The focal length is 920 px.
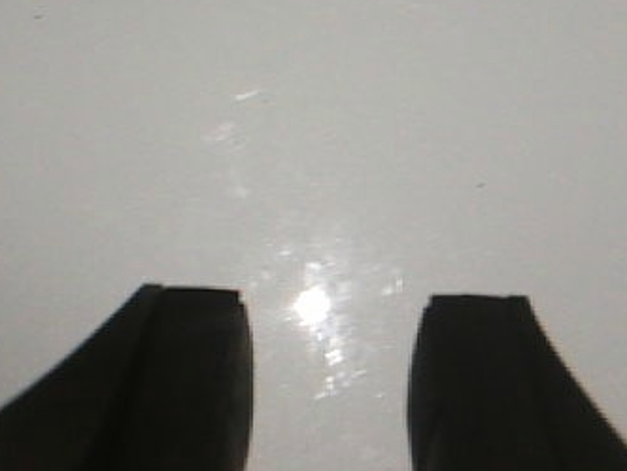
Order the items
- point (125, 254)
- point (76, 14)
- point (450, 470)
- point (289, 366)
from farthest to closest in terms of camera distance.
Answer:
point (76, 14)
point (125, 254)
point (289, 366)
point (450, 470)

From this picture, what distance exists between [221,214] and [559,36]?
0.935ft

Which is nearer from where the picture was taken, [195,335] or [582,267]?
[195,335]

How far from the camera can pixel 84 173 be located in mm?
658

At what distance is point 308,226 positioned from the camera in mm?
619

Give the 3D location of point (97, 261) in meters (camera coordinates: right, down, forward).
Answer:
(-0.142, 0.017, 0.621)

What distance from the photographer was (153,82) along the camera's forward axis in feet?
2.276

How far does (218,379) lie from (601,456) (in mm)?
38

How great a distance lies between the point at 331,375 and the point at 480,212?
0.147 meters

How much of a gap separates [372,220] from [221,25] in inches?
8.44

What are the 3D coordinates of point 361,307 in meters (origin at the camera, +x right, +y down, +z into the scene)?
(0.030, 0.045, 0.586)

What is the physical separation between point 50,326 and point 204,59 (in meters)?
0.231

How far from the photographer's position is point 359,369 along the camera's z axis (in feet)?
1.857

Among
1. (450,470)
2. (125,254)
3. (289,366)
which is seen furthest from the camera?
(125,254)

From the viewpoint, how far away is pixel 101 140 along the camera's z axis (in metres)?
0.671

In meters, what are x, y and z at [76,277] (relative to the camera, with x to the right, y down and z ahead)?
(-0.155, 0.026, 0.616)

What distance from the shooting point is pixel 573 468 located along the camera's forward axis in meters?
0.083

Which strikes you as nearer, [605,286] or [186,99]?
[605,286]

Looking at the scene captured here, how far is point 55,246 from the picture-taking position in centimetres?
62.9

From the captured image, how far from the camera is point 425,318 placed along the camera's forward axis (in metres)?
0.109

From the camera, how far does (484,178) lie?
0.625 m

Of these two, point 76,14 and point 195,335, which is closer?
point 195,335

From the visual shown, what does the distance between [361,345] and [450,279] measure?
0.071m
